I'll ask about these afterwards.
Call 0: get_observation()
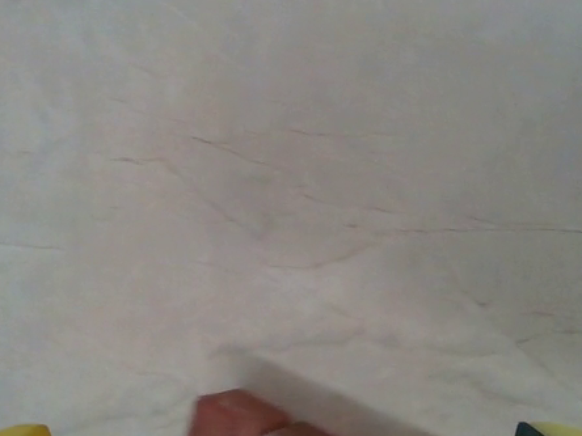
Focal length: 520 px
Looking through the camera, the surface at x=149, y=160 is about 23 cm away.
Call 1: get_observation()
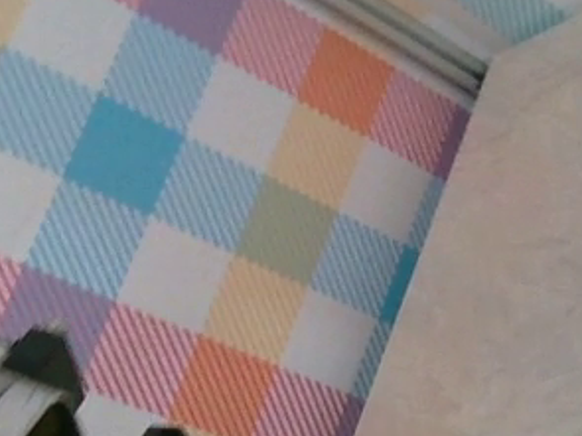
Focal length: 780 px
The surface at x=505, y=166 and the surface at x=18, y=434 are 62 cm apart.
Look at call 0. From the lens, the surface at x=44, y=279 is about 25 cm away.
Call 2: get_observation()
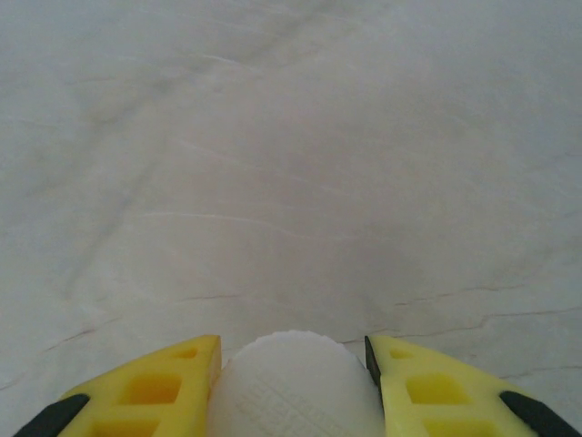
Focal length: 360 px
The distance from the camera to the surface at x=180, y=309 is 13 cm.
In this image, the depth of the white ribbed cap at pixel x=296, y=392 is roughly 7 cm.
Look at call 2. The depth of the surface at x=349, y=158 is 12 cm.
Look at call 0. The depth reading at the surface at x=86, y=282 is 23 cm.
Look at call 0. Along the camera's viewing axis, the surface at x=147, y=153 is 23 cm out.
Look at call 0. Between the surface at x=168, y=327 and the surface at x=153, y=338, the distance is 1 cm.
